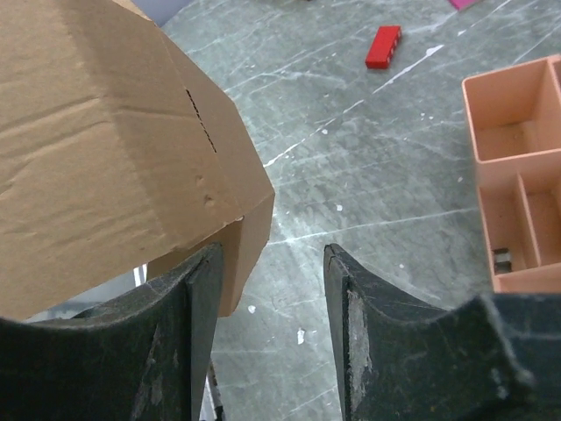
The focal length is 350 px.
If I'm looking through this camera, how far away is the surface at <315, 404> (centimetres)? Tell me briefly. The surface at <315, 404> sits about 34.3 cm away.
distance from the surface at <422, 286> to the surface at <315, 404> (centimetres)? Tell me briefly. It comes to 16.0 cm.
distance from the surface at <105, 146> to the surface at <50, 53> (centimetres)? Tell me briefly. 3.5 cm or so.
